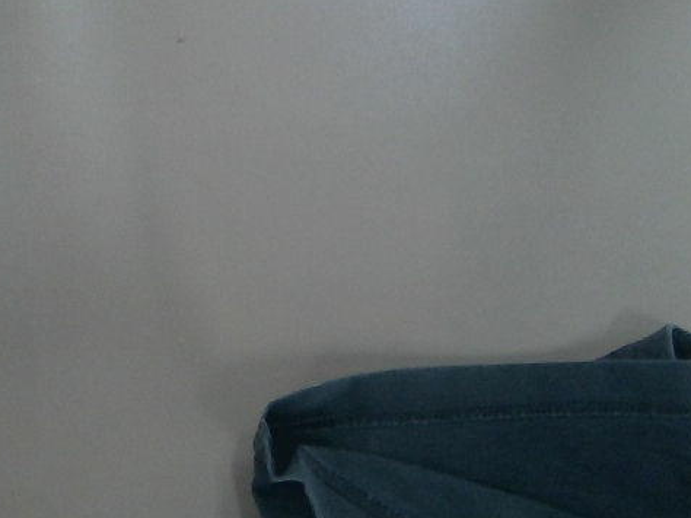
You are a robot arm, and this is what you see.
(1) how far is the point at (118, 461) from the point at (174, 92) in real life
(Unit: millimeters)
Solution: 154 millimeters.
(2) From where this photo was taken, how far away is the point at (497, 158)? (Unit: millimeters)
Solution: 304 millimeters.
(3) please estimate depth for the point at (470, 282)
(Unit: millimeters)
Solution: 289 millimeters.
(4) Estimate the camera's range to the point at (72, 196). (Unit: millimeters)
Solution: 274 millimeters.
